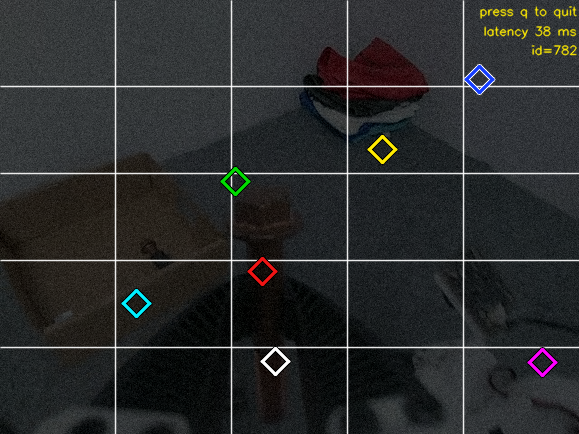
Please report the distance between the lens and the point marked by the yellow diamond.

Around 69.8 centimeters.

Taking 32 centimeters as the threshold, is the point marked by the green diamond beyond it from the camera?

Yes.

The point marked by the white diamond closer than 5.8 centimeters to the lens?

No.

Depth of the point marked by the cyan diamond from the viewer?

Around 39.9 centimeters.

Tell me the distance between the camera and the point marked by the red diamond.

Around 11.3 centimeters.

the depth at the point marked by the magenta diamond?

Around 45.1 centimeters.

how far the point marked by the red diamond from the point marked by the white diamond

Around 3.3 centimeters.

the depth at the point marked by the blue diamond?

Around 64.4 centimeters.

